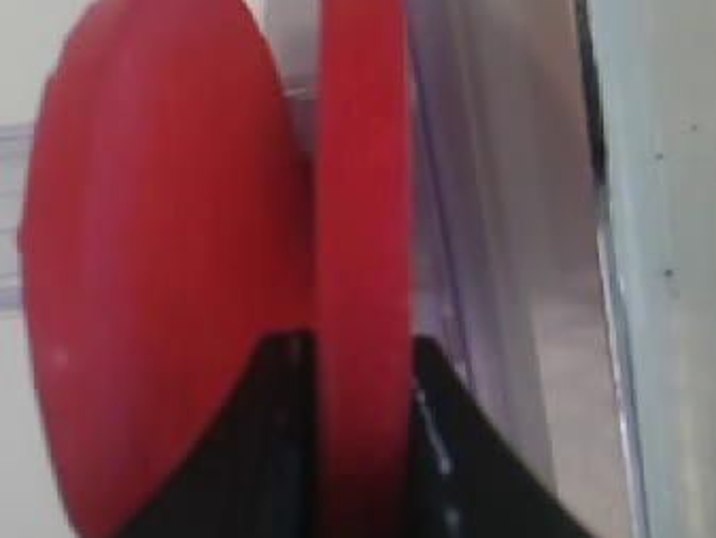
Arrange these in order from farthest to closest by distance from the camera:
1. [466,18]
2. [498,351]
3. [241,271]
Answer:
[498,351] → [466,18] → [241,271]

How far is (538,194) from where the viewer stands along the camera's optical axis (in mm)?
170

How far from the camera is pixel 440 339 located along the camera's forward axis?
18.6cm

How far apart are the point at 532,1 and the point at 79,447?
0.10 metres

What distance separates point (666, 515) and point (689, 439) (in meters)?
0.01

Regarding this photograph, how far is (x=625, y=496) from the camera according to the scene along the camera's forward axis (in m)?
0.19

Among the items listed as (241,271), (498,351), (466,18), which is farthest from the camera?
(498,351)

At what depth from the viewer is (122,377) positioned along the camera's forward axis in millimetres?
102

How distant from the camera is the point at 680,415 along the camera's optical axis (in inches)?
7.18

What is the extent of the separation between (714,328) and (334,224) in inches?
4.15

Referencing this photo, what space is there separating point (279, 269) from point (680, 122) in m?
0.07

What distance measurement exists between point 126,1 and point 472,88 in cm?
6.9

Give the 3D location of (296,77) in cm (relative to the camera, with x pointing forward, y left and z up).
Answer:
(16.7, 1.0, 3.1)

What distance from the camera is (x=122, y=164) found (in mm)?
103

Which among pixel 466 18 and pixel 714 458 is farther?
pixel 714 458

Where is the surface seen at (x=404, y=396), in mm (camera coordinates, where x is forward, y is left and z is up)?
(92, -4, -11)

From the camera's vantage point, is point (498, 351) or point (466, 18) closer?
point (466, 18)

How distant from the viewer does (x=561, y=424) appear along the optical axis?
0.617 ft

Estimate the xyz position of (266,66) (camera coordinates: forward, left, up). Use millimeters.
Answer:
(152, 14, 30)

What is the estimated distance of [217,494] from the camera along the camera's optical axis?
8.5 cm

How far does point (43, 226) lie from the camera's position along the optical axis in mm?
95
